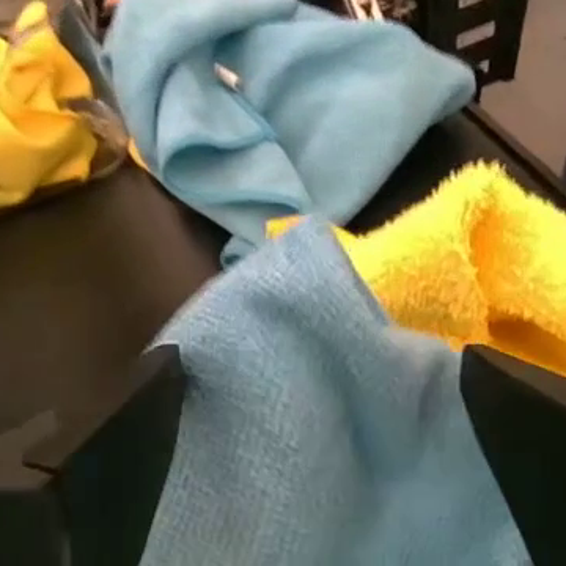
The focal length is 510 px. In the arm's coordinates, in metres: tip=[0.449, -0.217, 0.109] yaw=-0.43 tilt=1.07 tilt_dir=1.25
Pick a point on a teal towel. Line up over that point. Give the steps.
Teal towel: pixel (305, 411)
Spot straight below the gripper: (326, 384)
Offset right in the picture: about -0.005 m
Offset up in the picture: about -0.004 m
Picture right, in the arm's axes = (cos(yaw), sin(yaw)) = (cos(-0.43), sin(-0.43)) = (0.909, -0.417)
Picture up, in the arm's axes = (-sin(yaw), cos(yaw)) = (0.417, 0.909)
Move = offset right * picture right + offset up * picture up = -0.005 * (0.909, -0.417) + (-0.004) * (0.417, 0.909) = (-0.006, -0.002) m
Target = tip + move = (0.449, -0.217) + (-0.006, -0.002) = (0.443, -0.219) m
Distance to move = sqrt((-0.006)^2 + (-0.002)^2) = 0.006 m
Lined up before moving (within 0.02 m)? 0.006 < 0.02, so yes
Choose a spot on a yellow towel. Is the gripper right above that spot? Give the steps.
Yellow towel: pixel (525, 283)
Spot straight below the gripper: (326, 384)
Offset right in the picture: about 0.056 m
Offset up in the picture: about 0.038 m
Picture right, in the arm's axes = (cos(yaw), sin(yaw)) = (cos(-0.43), sin(-0.43)) = (0.909, -0.417)
Picture up, in the arm's axes = (-sin(yaw), cos(yaw)) = (0.417, 0.909)
Move = offset right * picture right + offset up * picture up = 0.056 * (0.909, -0.417) + 0.038 * (0.417, 0.909) = (0.067, 0.011) m
Target = tip + move = (0.449, -0.217) + (0.067, 0.011) = (0.516, -0.206) m
Distance to move = sqrt(0.067^2 + 0.011^2) = 0.068 m
Lined up (within 0.02 m)? 0.068 >= 0.02, so no
